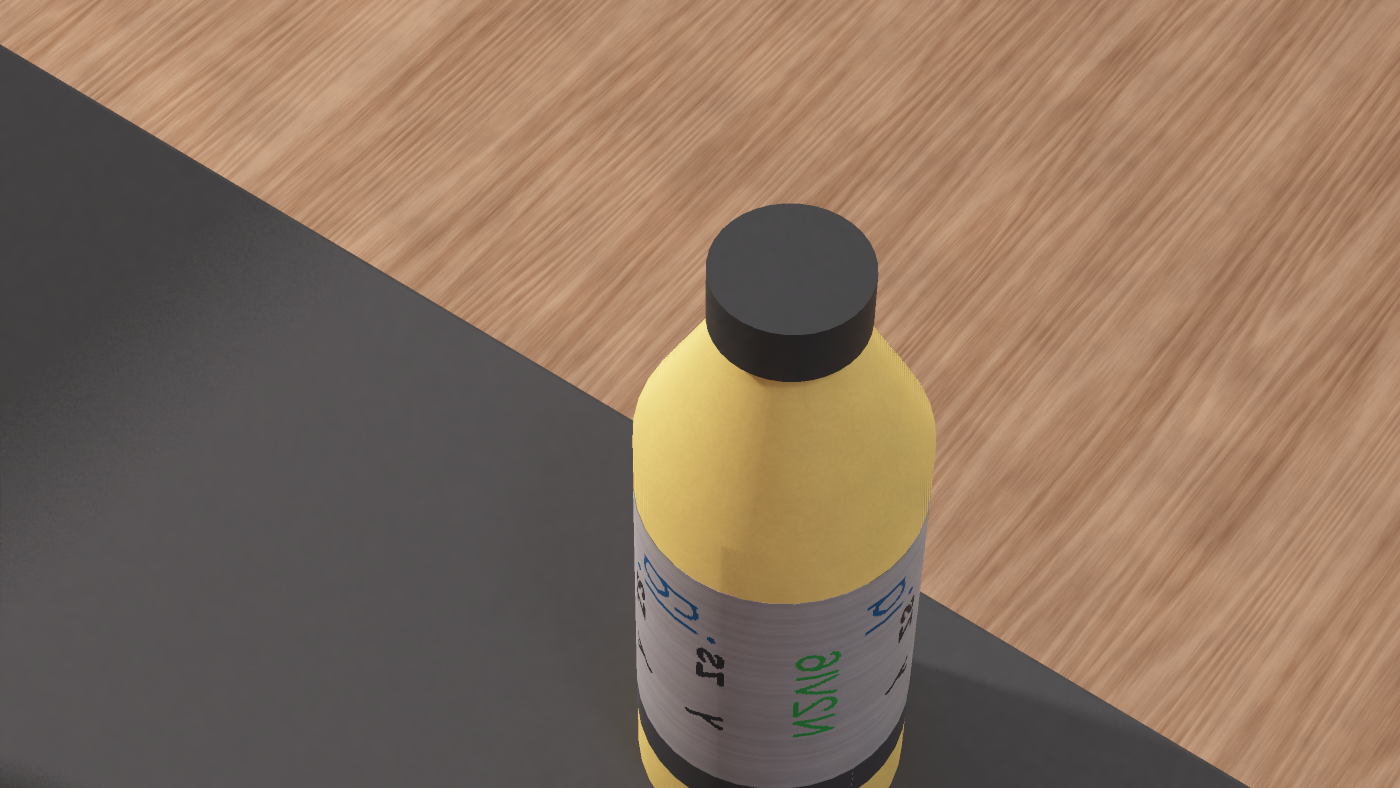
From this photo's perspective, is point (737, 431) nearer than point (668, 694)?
Yes

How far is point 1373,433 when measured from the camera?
72.94 inches

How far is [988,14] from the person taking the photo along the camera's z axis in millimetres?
2077

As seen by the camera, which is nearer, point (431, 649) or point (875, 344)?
point (875, 344)

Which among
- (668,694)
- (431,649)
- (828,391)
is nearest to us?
(828,391)

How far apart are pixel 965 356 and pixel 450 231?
0.350 meters

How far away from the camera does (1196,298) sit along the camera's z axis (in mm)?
1919

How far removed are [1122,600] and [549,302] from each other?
16.51 inches

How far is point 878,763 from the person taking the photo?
610 mm

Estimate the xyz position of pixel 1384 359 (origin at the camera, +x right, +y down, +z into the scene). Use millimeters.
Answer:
(437, -22, 1889)

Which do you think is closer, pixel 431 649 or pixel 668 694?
pixel 668 694

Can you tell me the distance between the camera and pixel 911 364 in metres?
1.884

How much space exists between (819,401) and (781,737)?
0.091m

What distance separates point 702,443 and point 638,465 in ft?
0.065

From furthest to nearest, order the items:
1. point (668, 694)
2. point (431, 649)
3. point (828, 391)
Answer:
point (431, 649), point (668, 694), point (828, 391)

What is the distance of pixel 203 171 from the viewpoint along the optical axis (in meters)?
0.734

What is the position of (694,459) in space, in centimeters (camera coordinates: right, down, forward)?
(-0.1, 1.2, 53.2)

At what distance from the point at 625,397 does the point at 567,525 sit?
3.932 feet

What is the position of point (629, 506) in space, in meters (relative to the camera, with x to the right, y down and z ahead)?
(-0.016, 0.026, 0.672)

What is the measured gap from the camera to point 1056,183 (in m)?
1.980

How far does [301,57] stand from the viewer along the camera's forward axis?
2.048 meters

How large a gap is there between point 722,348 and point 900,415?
0.130ft

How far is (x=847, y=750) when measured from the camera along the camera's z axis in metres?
0.594
